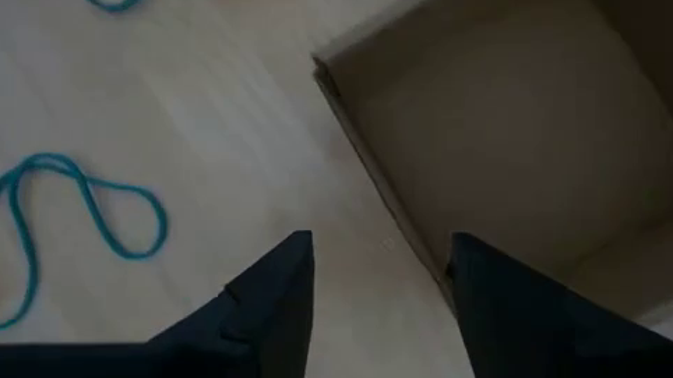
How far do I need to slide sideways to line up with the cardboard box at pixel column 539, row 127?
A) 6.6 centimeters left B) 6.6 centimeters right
B
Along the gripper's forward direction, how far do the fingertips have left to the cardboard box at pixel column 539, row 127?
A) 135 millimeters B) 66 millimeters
B
